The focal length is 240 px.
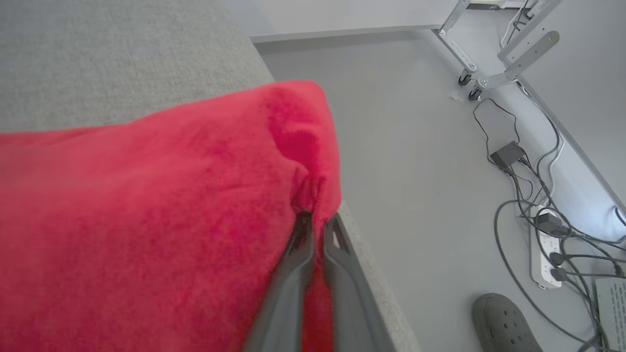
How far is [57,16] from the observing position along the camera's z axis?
17.0 cm

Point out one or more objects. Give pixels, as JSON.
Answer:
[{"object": "garment", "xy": [147, 220]}, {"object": "grey floor", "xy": [415, 171]}]

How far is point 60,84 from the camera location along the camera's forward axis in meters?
0.145

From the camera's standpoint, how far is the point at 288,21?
1.738 feet
